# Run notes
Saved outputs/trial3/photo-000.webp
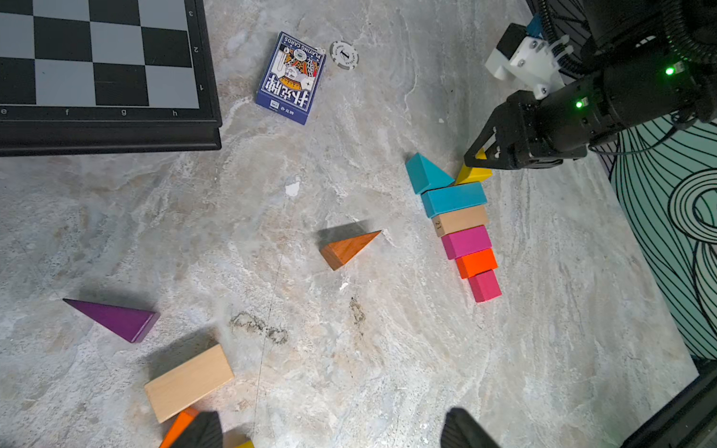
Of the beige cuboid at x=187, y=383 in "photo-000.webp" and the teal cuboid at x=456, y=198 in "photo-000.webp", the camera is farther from the teal cuboid.
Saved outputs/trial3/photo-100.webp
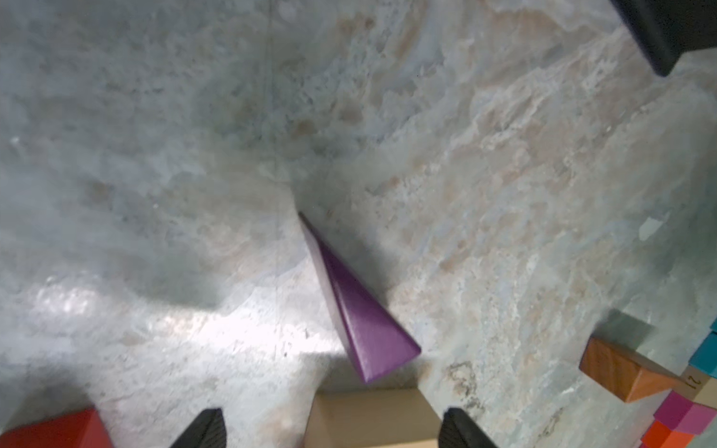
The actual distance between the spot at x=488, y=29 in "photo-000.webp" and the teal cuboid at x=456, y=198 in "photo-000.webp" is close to 32.9 cm.
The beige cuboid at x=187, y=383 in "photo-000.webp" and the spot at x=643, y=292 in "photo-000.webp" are 64.7 cm apart.
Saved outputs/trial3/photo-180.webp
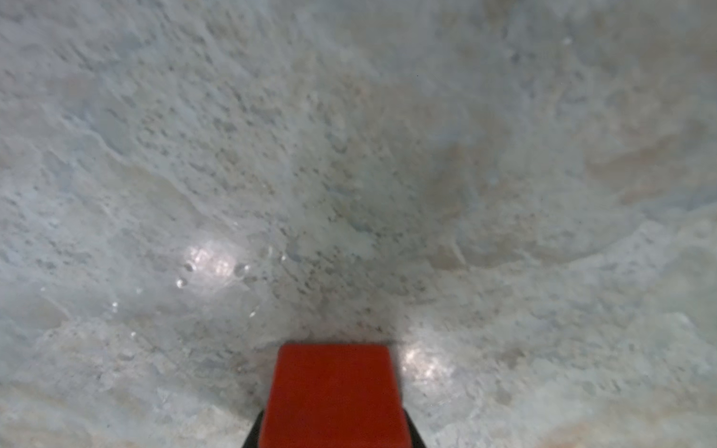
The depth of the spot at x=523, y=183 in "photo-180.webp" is 7.5 cm.
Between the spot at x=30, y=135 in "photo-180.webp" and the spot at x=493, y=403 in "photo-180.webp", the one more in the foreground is the spot at x=30, y=135 in "photo-180.webp".
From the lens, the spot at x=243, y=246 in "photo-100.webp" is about 11.0 cm away.
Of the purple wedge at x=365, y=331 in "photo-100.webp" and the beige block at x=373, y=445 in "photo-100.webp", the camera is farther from the beige block.
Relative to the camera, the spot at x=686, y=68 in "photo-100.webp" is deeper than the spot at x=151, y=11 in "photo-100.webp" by 8.7 cm.
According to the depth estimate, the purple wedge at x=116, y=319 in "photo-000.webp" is 22.0 cm from the camera.
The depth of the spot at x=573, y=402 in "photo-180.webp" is 9.5 cm.
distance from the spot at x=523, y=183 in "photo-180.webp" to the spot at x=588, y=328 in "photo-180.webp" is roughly 4.3 cm
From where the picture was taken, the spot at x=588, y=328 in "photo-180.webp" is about 8.8 cm away.
